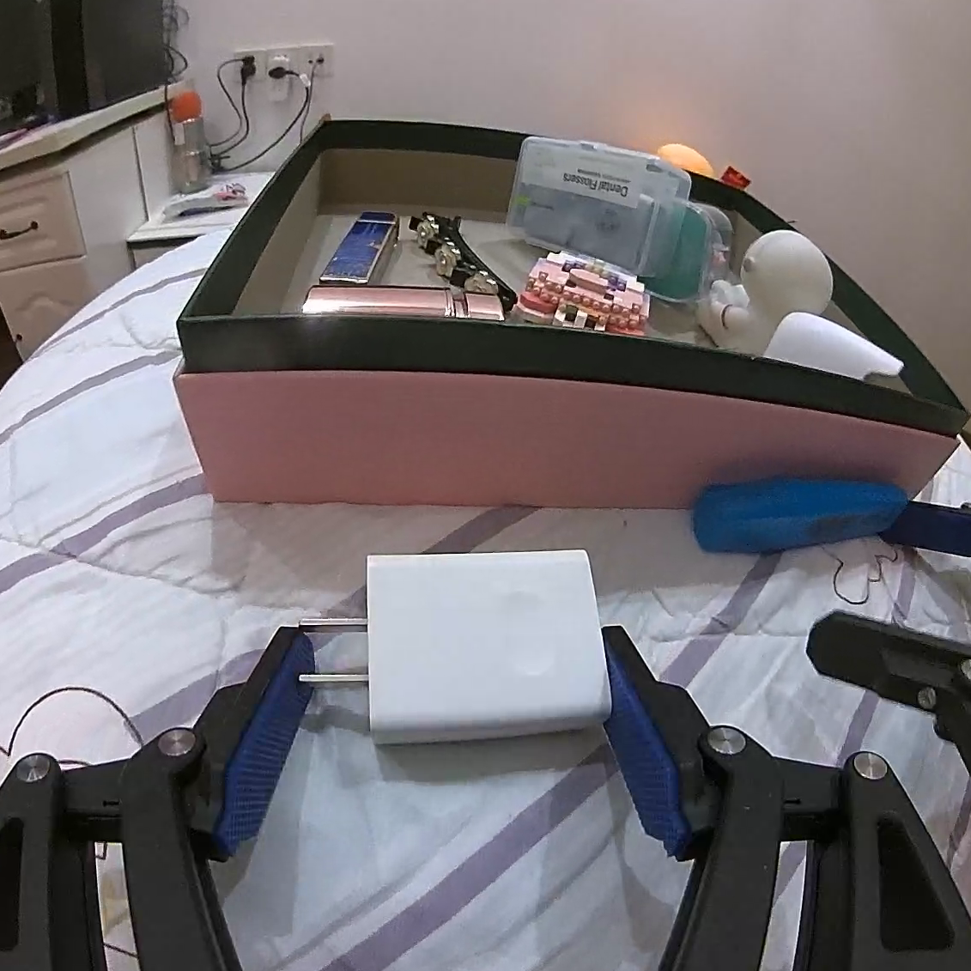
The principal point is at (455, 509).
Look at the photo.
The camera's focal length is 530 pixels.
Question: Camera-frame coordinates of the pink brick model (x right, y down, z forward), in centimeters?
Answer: (5.4, -7.8, 18.7)

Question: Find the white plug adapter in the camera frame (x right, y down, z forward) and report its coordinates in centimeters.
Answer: (0.8, 2.9, 10.3)

